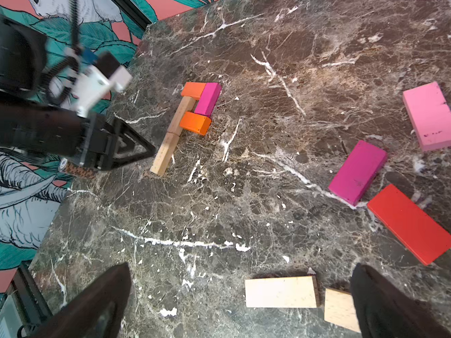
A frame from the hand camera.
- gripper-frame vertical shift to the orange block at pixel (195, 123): down: 6cm
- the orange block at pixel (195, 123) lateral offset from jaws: left: 8cm
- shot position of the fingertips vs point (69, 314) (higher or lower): higher
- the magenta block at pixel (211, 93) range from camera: 40cm
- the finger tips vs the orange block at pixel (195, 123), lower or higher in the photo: lower
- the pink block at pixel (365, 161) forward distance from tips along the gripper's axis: 14cm
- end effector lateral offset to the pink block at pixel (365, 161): right: 13cm
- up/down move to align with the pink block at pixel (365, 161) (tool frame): down: 3cm
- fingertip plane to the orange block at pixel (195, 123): 31cm
